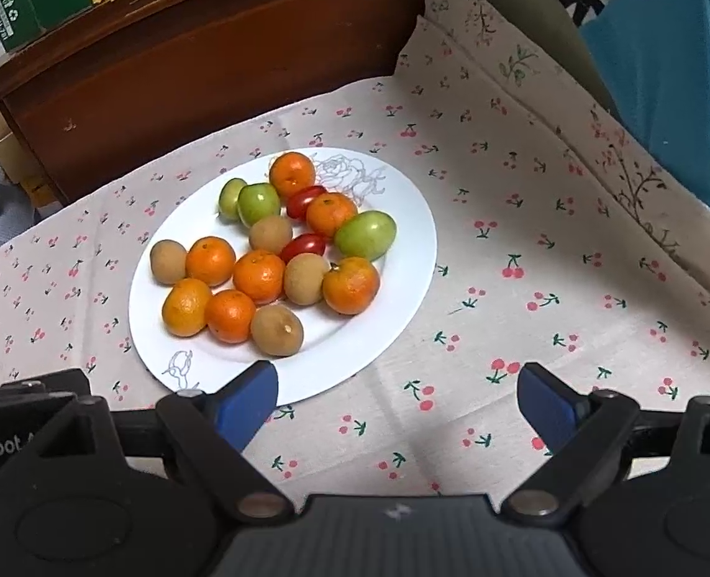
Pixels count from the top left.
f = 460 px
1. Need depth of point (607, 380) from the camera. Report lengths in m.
It's about 0.198 m away.
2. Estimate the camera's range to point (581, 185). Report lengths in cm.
24.6 cm.
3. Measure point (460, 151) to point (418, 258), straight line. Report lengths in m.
About 0.114 m, straight-line.
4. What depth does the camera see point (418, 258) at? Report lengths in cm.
It's roughly 26.0 cm from the lens.
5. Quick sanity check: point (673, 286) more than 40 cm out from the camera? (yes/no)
no
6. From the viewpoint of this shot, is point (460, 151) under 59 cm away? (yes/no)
yes
